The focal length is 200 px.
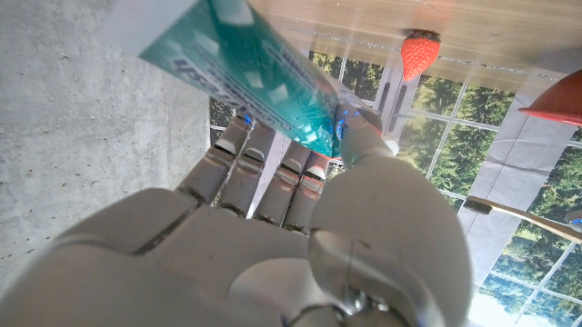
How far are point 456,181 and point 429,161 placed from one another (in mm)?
96

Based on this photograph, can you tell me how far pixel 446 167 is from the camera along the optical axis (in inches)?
23.98

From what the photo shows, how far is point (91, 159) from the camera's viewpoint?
19.47 inches

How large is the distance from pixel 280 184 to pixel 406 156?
0.63 metres

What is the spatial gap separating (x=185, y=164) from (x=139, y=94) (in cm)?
29.5

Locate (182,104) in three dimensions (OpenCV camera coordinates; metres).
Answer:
(-0.390, -0.210, 0.704)

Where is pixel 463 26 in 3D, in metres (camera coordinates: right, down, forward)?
(0.165, -0.130, 0.199)

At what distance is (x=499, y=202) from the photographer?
1.943 ft

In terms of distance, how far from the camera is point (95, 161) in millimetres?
503

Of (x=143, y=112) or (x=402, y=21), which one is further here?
(x=143, y=112)

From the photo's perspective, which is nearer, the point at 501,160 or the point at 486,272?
the point at 501,160

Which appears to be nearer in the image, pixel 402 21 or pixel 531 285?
pixel 402 21

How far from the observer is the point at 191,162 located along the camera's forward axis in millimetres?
826

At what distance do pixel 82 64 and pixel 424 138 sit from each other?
863 mm

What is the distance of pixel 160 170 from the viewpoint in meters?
0.69

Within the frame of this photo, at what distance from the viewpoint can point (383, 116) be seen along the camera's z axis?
62.1 centimetres

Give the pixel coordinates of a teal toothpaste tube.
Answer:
[259,73]

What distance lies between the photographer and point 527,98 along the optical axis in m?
0.51
